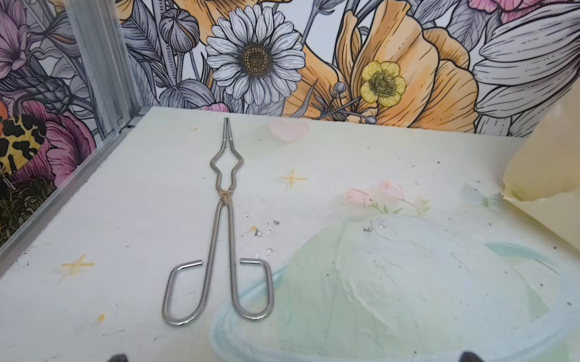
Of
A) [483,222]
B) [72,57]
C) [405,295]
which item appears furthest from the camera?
[72,57]

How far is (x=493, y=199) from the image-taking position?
325mm

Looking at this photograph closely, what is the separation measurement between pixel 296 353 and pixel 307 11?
345 mm

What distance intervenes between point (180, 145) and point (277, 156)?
11.1 centimetres

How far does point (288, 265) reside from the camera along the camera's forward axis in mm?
257

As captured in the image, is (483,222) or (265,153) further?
(265,153)

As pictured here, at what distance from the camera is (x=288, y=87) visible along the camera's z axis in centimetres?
44.9

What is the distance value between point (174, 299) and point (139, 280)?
0.108 ft

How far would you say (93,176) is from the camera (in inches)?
13.01

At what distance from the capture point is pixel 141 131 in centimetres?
39.8

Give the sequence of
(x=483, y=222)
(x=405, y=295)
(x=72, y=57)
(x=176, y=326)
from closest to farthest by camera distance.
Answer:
(x=176, y=326)
(x=405, y=295)
(x=483, y=222)
(x=72, y=57)

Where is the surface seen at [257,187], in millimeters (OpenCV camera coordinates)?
(-32, 6, 327)

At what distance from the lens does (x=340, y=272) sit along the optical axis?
25.3cm

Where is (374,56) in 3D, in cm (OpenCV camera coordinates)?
(10.6, -14.6, 41.2)

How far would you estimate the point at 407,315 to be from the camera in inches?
8.94

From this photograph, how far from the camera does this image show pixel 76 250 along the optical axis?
26.2 cm

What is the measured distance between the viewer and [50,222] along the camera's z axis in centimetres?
28.3

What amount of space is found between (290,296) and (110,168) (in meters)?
0.231

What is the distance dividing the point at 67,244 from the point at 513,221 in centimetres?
39.1

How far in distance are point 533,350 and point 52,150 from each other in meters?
0.478

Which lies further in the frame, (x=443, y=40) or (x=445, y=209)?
(x=443, y=40)

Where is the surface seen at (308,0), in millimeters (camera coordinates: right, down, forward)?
(22, -196, 386)

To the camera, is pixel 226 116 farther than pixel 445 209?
Yes
